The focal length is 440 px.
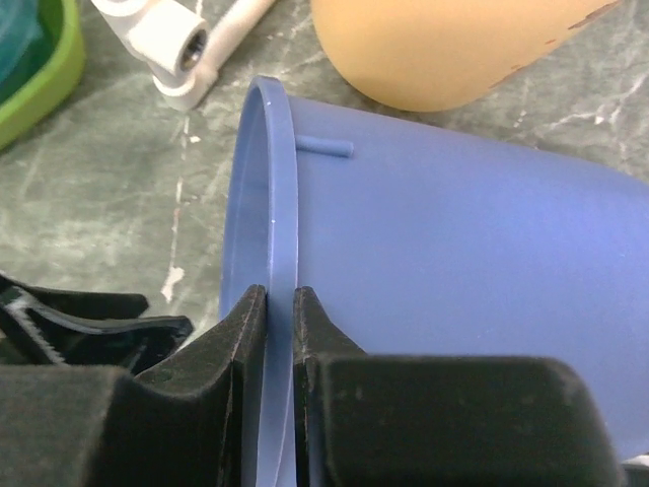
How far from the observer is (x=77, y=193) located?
38.6 centimetres

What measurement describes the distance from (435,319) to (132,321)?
7.22 inches

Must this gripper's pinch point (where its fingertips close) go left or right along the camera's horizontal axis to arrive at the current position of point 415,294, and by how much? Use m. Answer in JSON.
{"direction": "right", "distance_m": 0.045}

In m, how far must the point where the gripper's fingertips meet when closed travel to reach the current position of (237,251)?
0.15

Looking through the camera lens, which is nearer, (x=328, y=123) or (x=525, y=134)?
(x=328, y=123)

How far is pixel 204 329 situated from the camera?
394 mm

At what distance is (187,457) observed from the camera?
54mm

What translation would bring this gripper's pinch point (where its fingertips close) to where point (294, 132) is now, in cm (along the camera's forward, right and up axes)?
(1.2, 0.3, 5.9)

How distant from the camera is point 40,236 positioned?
380 mm

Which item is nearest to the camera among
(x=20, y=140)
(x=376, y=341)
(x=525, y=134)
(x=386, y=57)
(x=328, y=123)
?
(x=376, y=341)

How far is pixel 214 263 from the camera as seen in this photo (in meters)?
0.40

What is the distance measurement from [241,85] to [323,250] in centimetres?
31.2

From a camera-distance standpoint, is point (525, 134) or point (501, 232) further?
point (525, 134)

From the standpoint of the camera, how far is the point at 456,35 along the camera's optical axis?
0.876ft

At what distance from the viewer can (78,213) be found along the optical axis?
386mm

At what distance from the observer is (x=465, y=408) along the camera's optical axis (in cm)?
3.2

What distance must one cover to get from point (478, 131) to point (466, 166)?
28.2 cm

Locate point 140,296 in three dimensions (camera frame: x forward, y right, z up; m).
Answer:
(0.326, -0.140, -0.040)

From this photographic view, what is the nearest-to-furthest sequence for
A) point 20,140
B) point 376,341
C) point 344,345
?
point 344,345 < point 376,341 < point 20,140

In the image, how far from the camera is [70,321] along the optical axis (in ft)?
0.71

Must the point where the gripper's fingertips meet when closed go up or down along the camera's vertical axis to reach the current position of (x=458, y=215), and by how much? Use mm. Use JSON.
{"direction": "up", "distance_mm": 28}

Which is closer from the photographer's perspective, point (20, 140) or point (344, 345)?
point (344, 345)

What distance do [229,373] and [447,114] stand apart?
1.339ft

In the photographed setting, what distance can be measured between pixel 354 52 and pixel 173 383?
1.113 feet

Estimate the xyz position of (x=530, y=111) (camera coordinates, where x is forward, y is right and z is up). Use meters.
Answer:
(0.443, 0.203, 0.131)

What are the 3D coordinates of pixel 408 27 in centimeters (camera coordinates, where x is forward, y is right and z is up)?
(28.1, 5.3, 13.7)

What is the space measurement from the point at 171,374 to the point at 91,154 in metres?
0.38
